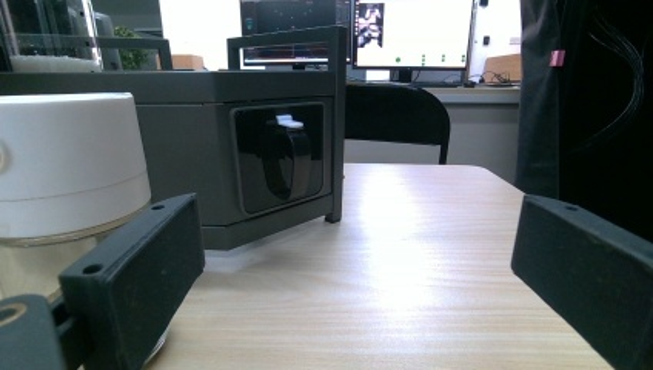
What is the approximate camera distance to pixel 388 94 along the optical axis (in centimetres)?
92.3

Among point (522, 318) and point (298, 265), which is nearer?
point (522, 318)

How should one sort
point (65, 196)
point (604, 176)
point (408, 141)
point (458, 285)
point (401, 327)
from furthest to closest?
point (604, 176)
point (408, 141)
point (458, 285)
point (401, 327)
point (65, 196)

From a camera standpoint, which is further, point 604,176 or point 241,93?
point 604,176

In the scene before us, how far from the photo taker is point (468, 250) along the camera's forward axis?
234 millimetres

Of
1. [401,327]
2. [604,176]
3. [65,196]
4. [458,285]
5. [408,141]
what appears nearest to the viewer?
[65,196]

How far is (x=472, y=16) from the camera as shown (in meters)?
1.665

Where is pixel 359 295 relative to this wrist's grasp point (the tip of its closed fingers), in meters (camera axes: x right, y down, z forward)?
(0.010, 0.054, 0.070)

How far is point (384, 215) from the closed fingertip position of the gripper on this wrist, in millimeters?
196

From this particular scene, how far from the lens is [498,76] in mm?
1771

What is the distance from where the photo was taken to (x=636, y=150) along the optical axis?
1.104 m

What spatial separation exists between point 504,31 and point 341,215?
13.097 feet

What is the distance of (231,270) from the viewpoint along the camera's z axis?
20.9cm

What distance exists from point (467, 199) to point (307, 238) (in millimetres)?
185

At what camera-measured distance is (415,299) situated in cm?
17.9

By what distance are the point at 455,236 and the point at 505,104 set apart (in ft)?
5.042

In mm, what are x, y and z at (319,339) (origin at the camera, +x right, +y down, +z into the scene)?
(-3, 70, 150)

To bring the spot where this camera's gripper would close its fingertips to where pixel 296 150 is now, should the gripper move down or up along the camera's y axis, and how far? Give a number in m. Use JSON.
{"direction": "up", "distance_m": 0.027}

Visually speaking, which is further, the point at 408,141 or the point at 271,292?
the point at 408,141

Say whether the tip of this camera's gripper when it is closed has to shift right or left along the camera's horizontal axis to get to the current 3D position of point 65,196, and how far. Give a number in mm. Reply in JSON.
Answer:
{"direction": "left", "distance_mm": 91}

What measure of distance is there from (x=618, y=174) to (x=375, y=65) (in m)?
1.155

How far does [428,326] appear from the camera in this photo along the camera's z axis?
16.0 centimetres

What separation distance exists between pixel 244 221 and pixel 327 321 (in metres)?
0.085

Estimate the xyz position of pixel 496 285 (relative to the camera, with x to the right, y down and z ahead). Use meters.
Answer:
(0.099, 0.058, 0.192)

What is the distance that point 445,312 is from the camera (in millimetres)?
170

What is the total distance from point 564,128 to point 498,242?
1.231m

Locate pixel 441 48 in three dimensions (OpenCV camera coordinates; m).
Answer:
(0.597, -0.704, 1.724)
